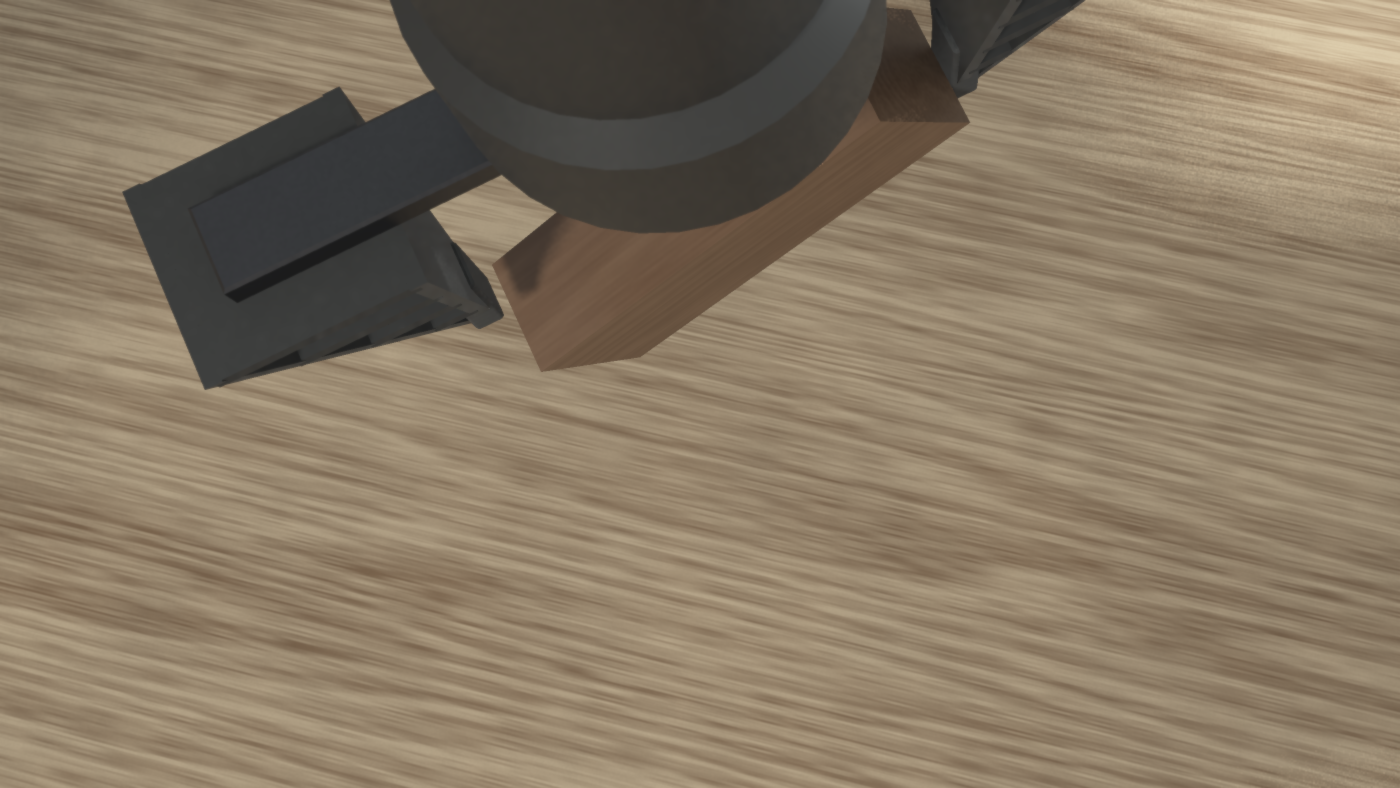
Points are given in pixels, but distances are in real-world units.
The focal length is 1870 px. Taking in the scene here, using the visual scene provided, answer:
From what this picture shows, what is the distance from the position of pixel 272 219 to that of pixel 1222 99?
0.497 m

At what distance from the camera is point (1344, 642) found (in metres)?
0.547

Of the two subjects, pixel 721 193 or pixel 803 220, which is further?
pixel 803 220

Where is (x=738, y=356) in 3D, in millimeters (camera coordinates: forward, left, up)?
(605, -12, 12)

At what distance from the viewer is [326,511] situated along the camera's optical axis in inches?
22.60

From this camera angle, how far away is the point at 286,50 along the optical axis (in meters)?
0.682

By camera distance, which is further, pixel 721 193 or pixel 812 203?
pixel 812 203

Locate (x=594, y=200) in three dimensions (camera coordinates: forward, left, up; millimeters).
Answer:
(218, 12, 23)

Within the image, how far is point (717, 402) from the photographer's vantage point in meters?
0.595

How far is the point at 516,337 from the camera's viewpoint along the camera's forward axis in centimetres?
61.0

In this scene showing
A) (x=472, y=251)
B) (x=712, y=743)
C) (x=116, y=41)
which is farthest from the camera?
(x=116, y=41)

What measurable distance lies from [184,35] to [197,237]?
47.0 centimetres

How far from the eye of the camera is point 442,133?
0.786 ft

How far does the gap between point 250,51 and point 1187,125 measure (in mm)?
338

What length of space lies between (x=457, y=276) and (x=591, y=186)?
71 millimetres

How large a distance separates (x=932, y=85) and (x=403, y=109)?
95 millimetres

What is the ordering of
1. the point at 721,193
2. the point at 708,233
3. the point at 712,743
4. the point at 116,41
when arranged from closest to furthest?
the point at 721,193
the point at 708,233
the point at 712,743
the point at 116,41

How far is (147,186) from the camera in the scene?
0.249 metres

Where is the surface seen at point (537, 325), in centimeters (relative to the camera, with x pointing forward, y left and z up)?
(32.5, 2.8, 1.2)

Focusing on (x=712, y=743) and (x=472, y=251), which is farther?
(x=472, y=251)

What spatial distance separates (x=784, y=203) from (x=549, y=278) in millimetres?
48

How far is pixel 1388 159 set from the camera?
0.650 metres

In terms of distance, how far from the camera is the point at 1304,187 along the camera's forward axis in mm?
643
